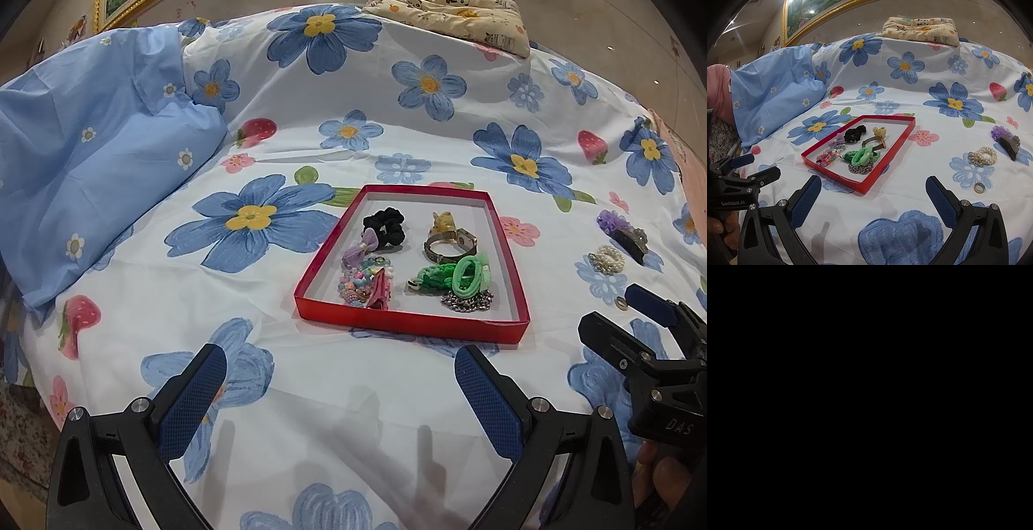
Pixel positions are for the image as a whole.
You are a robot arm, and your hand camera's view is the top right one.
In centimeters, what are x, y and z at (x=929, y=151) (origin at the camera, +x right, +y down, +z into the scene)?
(12.8, 2.7, 26.3)

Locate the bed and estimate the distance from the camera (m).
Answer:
(890, 204), 0.163 m

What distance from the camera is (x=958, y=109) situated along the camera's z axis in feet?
1.364

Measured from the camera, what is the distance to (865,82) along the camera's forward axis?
0.640 meters

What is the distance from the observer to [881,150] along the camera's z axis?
0.966 ft

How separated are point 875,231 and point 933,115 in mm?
406

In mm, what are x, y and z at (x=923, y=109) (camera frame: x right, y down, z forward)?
(198, -117, 445)

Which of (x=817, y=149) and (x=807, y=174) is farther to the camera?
(x=817, y=149)

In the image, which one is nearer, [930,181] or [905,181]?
[930,181]

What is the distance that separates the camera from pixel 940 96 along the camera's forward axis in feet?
1.612

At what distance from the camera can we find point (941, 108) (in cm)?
43.9

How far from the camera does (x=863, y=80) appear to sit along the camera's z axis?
0.636 m

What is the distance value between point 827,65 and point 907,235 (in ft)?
2.919

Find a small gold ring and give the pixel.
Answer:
[979, 187]

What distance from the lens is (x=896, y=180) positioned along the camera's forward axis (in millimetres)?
207

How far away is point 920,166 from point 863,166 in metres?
0.112

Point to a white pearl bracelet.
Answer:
(985, 156)

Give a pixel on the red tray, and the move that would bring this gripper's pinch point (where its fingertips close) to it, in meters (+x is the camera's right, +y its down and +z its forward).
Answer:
(891, 158), offset (0.039, 0.002, 0.129)

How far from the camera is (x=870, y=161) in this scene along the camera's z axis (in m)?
0.256

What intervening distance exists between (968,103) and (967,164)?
0.385 m
